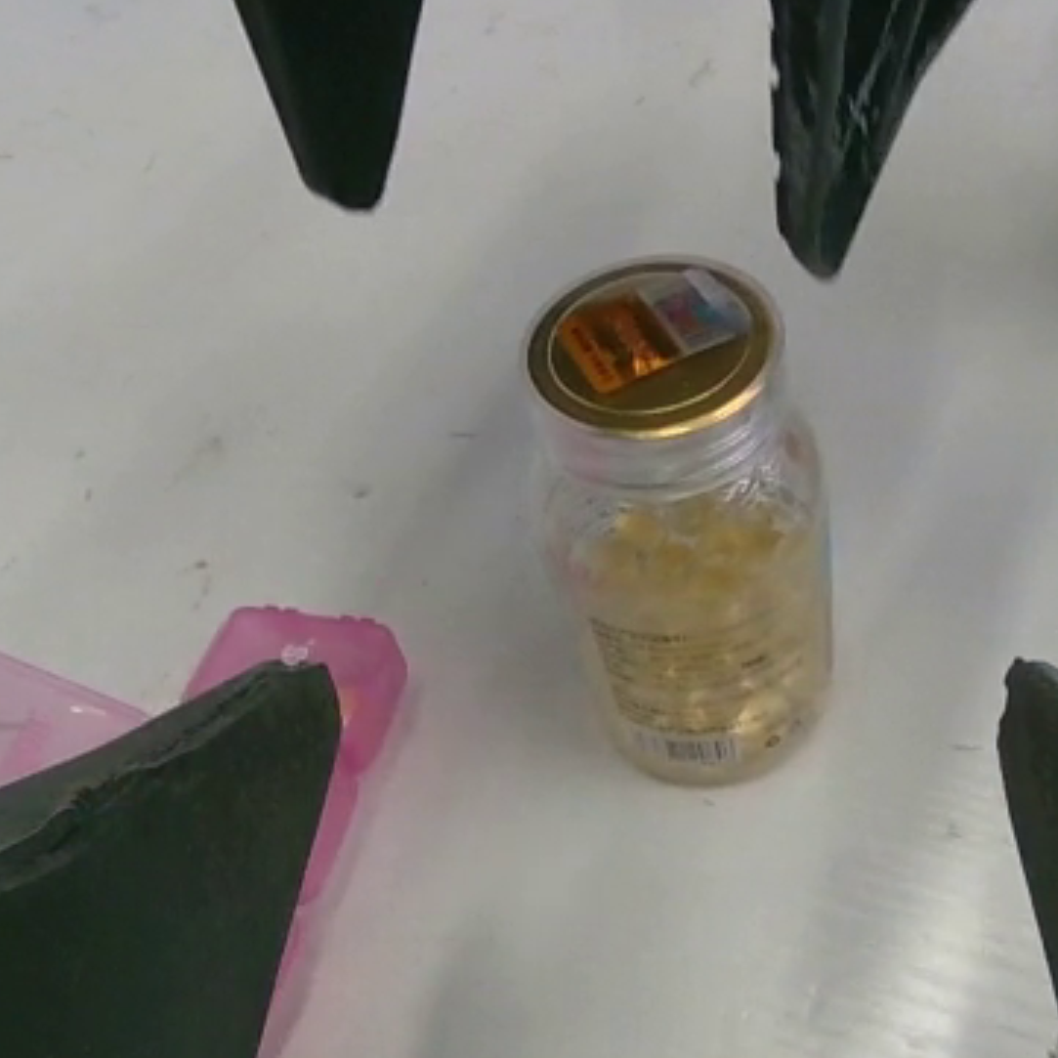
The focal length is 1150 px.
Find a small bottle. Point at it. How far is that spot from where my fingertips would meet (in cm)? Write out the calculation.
Where the fingertips would meet: at (658, 690), depth ≈ 14.9 cm
Small bottle: at (678, 487), depth ≈ 16.7 cm
Forward = object depth − fingertip depth = 16.7 − 14.9 = 1.8 cm
Right of the fingertips ≈ 0.3 cm
Down from the fingertips ≈ -2.7 cm
Straight-line distance = √(forward² + right² + down²) = √(1.8² + 0.3² + (-2.7)²) = 3.3 cm
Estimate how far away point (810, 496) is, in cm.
18.7
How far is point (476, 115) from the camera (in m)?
0.393
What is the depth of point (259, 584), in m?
0.276
